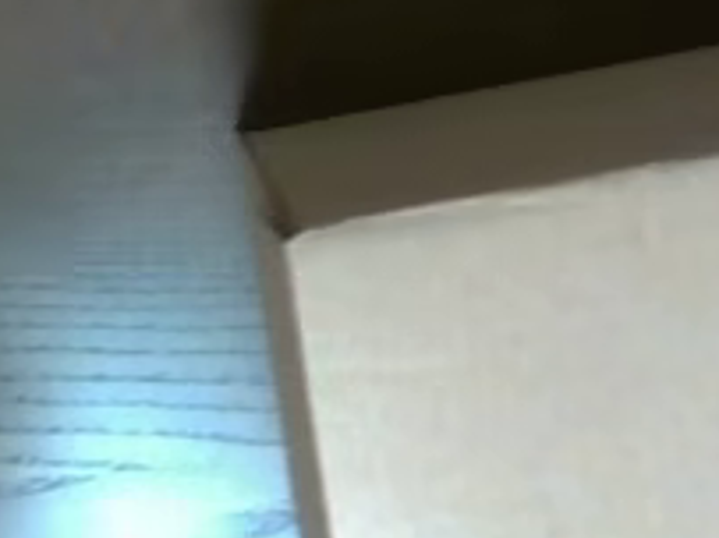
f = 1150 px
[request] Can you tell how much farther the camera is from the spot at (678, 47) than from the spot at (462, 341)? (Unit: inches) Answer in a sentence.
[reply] The depth of the spot at (678, 47) minus the depth of the spot at (462, 341) comes out to 4.1 in.
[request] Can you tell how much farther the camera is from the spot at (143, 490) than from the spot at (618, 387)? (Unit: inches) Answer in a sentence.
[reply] The depth of the spot at (143, 490) minus the depth of the spot at (618, 387) comes out to 4.0 in.
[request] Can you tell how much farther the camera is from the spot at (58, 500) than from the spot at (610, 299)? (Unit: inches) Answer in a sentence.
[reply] The depth of the spot at (58, 500) minus the depth of the spot at (610, 299) comes out to 4.1 in.
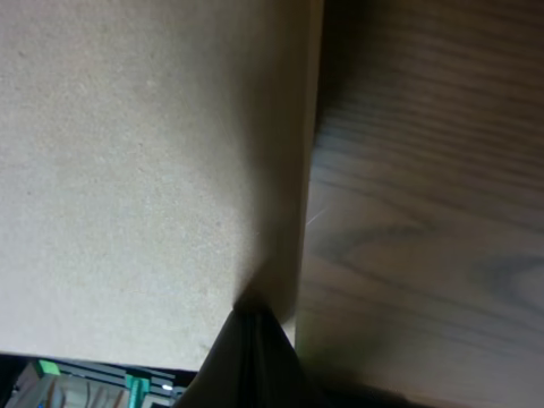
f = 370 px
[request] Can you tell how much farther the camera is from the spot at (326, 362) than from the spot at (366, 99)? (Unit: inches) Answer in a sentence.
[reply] The depth of the spot at (326, 362) minus the depth of the spot at (366, 99) comes out to 5.8 in.
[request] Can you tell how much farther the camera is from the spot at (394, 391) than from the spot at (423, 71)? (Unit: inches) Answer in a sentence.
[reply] The depth of the spot at (394, 391) minus the depth of the spot at (423, 71) comes out to 7.0 in.
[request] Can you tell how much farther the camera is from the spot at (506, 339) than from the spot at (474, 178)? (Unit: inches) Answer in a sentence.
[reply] The depth of the spot at (506, 339) minus the depth of the spot at (474, 178) comes out to 3.2 in.
